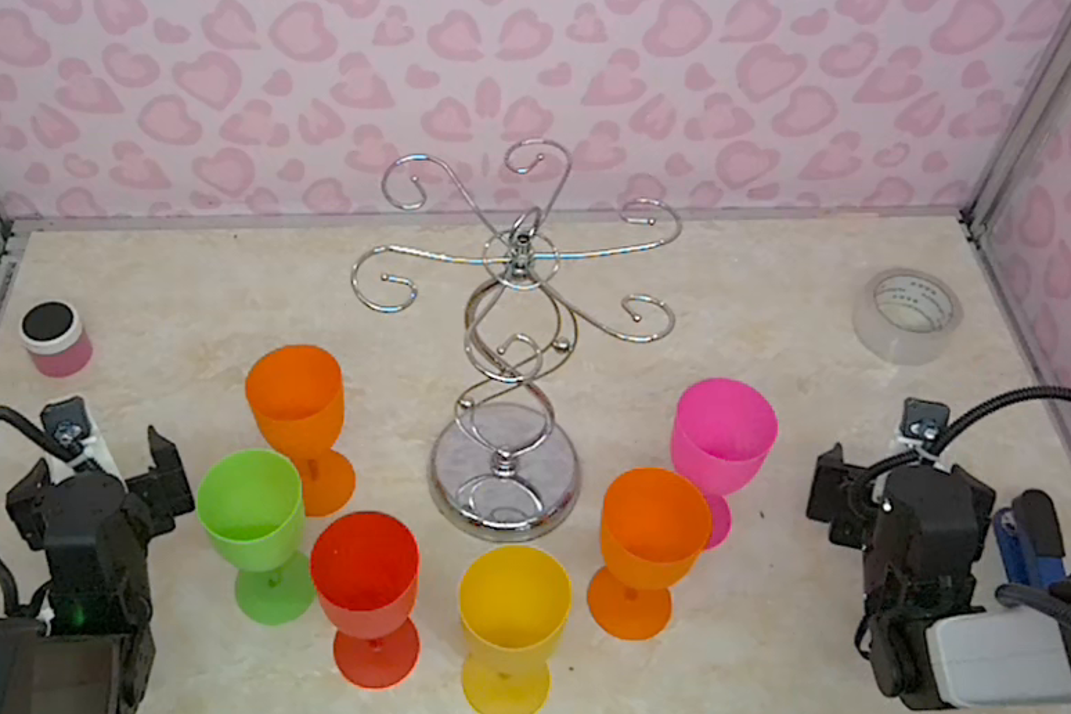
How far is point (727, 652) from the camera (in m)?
0.902
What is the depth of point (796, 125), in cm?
117.1
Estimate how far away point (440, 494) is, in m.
0.981
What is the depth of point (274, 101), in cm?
114.0
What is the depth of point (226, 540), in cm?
79.4
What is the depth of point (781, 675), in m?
0.887
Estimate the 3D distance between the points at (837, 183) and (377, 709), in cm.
81.0
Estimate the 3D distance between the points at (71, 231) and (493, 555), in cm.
71.1
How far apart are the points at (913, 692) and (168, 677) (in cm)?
59.4
